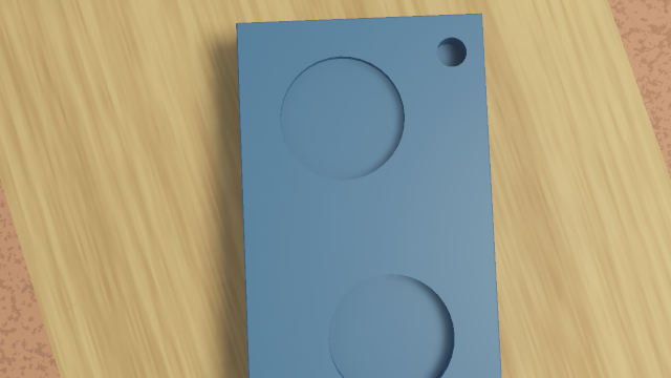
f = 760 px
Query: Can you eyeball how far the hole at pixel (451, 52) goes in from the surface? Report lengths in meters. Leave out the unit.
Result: 0.010
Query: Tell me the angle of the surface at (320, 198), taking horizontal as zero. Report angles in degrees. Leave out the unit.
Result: 0
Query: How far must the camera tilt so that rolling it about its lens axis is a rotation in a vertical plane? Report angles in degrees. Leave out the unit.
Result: 87
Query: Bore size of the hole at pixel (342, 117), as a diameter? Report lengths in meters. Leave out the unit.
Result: 0.044
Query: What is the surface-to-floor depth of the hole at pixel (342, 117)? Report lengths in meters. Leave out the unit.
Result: 0.004
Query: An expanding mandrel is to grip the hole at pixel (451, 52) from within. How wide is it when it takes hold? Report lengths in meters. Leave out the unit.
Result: 0.011
